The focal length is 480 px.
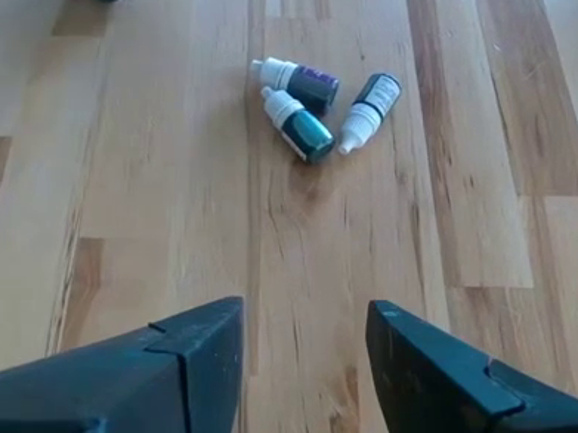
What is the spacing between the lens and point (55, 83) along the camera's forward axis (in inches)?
10.37

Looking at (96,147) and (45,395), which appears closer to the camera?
(45,395)

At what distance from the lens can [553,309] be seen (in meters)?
0.23

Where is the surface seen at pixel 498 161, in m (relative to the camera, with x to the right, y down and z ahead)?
(0.112, -0.029, 0.262)

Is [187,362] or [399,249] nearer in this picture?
[187,362]

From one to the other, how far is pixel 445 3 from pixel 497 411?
0.30m

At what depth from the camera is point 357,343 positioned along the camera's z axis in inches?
8.50

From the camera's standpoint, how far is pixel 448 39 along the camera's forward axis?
0.973ft

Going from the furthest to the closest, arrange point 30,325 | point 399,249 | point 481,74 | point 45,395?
point 481,74, point 399,249, point 30,325, point 45,395

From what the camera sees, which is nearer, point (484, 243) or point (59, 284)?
point (59, 284)

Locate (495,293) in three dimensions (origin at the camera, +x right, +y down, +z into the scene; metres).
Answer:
(0.098, 0.037, 0.231)

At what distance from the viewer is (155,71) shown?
10.70 inches

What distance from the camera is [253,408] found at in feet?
0.66

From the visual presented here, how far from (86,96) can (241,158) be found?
9.4cm

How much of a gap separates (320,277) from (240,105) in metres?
0.11

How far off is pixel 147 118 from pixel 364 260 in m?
0.14

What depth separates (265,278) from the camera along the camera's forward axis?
0.23 meters

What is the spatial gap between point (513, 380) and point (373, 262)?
165mm

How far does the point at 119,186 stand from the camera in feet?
0.79

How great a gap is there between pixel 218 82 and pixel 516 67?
17.5 centimetres

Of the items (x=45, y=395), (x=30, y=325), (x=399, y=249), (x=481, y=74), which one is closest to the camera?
(x=45, y=395)

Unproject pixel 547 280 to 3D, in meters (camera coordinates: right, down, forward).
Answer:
(0.125, 0.031, 0.236)

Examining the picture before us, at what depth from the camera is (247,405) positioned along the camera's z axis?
7.92 inches
